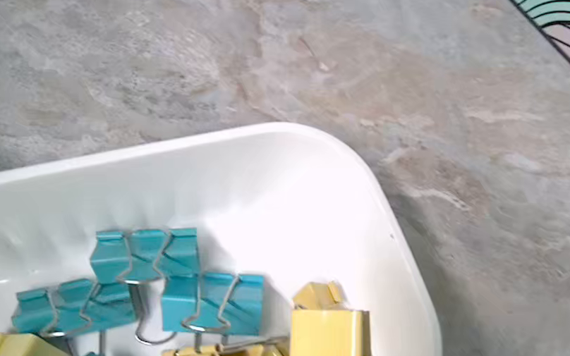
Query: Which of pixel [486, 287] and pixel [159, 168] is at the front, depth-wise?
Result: pixel [159, 168]
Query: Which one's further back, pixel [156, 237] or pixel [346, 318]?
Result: pixel [156, 237]
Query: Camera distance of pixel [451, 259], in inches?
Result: 12.3
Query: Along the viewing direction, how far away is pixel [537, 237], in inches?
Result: 13.2
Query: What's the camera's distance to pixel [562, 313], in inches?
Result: 11.8
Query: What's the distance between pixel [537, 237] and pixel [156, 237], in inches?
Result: 10.5
